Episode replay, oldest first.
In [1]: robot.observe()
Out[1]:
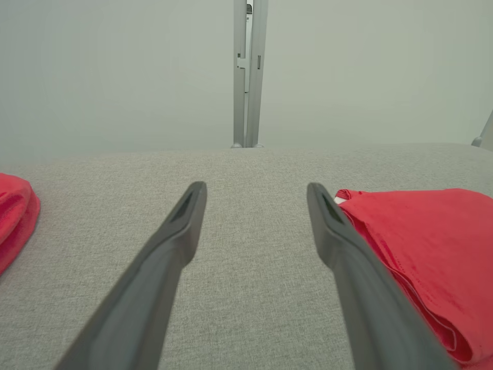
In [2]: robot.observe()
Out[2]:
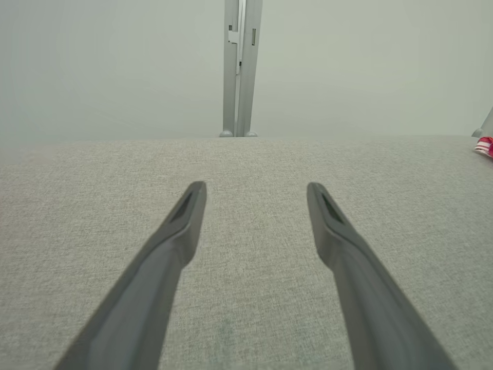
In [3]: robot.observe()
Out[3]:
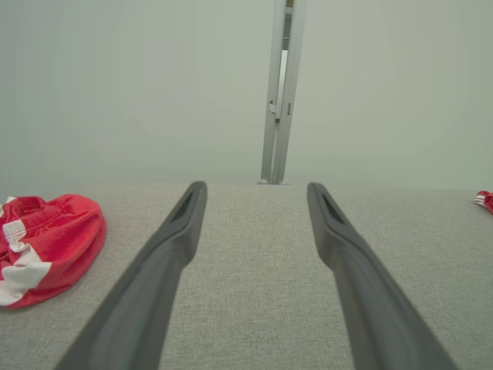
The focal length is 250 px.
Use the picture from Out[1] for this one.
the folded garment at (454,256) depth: 210 millimetres.
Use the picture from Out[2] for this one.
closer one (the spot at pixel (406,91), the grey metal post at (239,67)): The grey metal post at (239,67).
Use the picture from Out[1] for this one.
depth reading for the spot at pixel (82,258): 239 millimetres.
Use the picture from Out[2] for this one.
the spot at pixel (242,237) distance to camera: 217 millimetres.
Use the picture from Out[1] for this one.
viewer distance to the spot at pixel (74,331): 187 millimetres.
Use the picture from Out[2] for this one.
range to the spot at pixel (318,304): 176 millimetres.
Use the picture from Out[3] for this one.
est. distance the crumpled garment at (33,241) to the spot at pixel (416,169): 1071 millimetres.
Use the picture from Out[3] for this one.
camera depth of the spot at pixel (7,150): 753 millimetres.
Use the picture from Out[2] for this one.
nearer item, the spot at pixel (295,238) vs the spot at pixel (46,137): The spot at pixel (295,238).
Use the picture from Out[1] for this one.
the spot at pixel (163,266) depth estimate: 69 millimetres.
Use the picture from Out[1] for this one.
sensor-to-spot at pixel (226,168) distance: 391 millimetres.
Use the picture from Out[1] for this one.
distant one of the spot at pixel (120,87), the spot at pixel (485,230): The spot at pixel (120,87).
